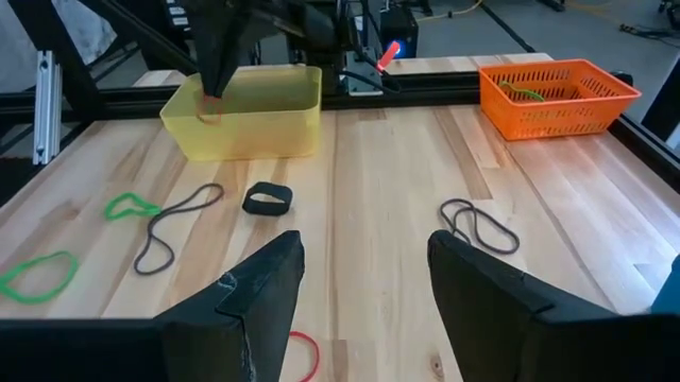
The forward offset of the orange basket at (606, 99) from the gripper's fingertips along the approach axis is 30 cm.
Relative to my fingers, the orange basket at (606, 99) is on my right.
Per the wrist feed, pointing the jaws at the orange basket at (606, 99) needs a move up.
